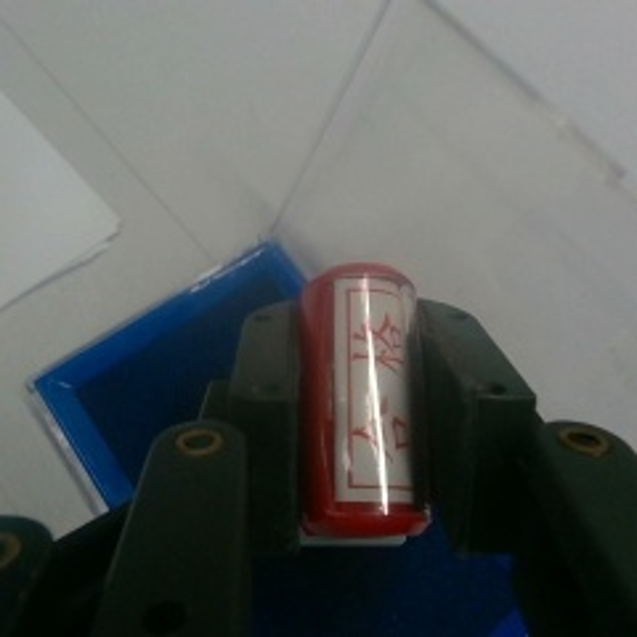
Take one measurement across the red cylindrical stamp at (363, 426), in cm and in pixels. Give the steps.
Real size ~ 4.4 cm
Opposite edges: (359, 263), (366, 537)
Size in pixels = sqrt((366 - 359)**2 + (537 - 263)**2) = 274 px
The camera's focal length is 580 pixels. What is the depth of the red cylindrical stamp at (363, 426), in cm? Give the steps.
Distance = focal length * real size / size in pixels = 580 * 4.4 / 274 = 9.3 cm
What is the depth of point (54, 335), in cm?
18.2
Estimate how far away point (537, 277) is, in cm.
20.6
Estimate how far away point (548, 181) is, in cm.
22.4
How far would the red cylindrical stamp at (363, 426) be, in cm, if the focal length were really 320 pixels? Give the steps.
Distance = focal length * real size / size in pixels = 320 * 4.4 / 274 = 5.1 cm
